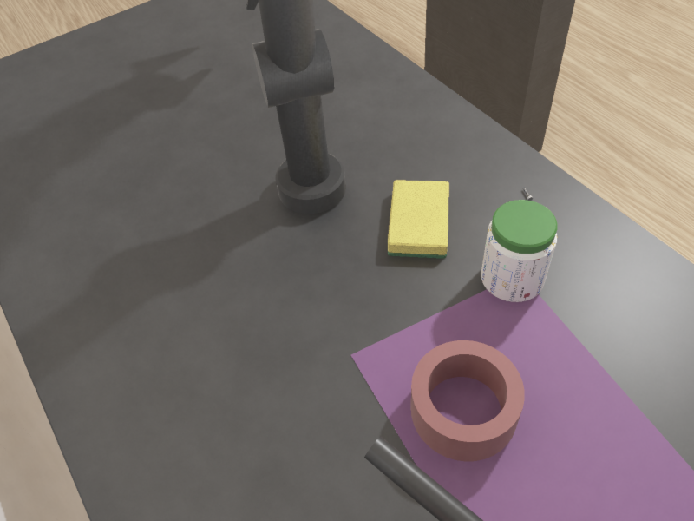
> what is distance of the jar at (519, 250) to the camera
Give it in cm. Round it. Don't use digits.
Sixty-six centimetres.
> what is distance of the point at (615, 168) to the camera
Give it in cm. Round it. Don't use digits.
One hundred ninety-nine centimetres.
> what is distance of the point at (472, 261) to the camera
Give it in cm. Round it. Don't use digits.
Seventy-seven centimetres.
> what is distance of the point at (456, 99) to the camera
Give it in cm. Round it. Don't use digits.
Ninety-seven centimetres.
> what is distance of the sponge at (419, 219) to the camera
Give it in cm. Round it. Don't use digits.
Seventy-nine centimetres.
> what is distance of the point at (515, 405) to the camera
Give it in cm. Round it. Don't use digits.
Sixty centimetres.
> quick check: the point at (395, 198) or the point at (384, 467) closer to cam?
The point at (384, 467).
